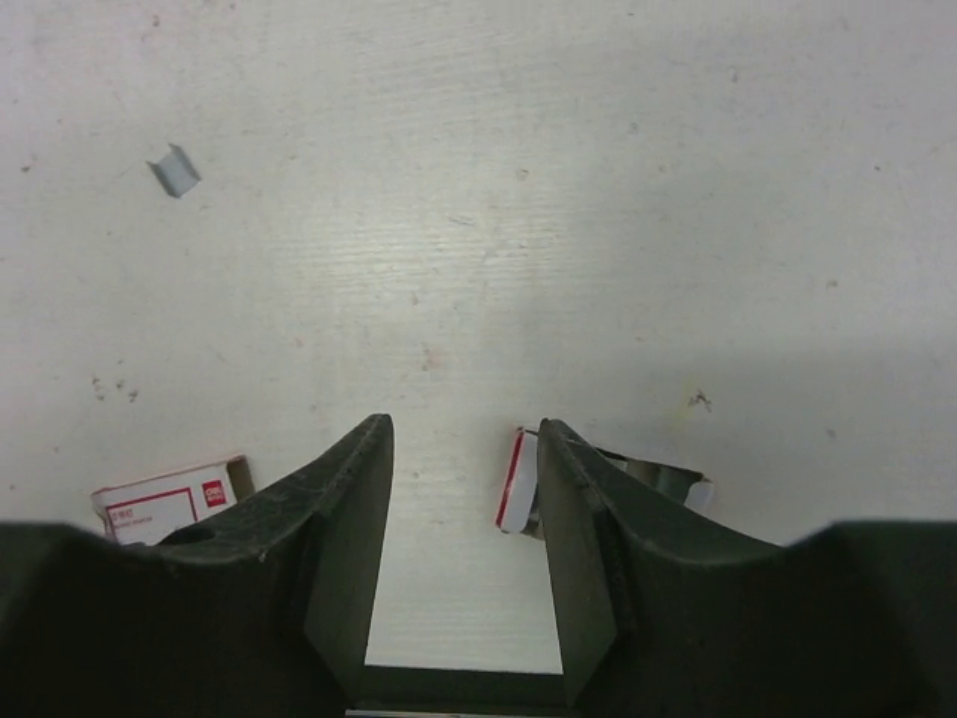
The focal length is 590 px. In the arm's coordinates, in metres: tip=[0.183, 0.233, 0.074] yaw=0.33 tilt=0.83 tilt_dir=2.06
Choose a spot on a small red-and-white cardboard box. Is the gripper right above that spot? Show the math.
Small red-and-white cardboard box: pixel (141, 512)
Where the gripper would land: (500, 397)
Offset right in the image ≈ -0.145 m
Offset up in the image ≈ -0.050 m
Image right, in the arm's axes = (cos(yaw), sin(yaw)) = (cos(0.33), sin(0.33)) = (0.946, 0.324)
Image up, in the arm's axes = (-sin(yaw), cos(yaw)) = (-0.324, 0.946)
Move = offset right * image right + offset up * image up = -0.145 * (0.946, 0.324) + (-0.050) * (-0.324, 0.946) = (-0.121, -0.094) m
Goal = tip + move = (0.183, 0.233) + (-0.121, -0.094) = (0.062, 0.139) m
Distance to move = sqrt((-0.121)^2 + (-0.094)^2) = 0.153 m
Lined up (within 0.02 m)? 0.153 >= 0.02, so no
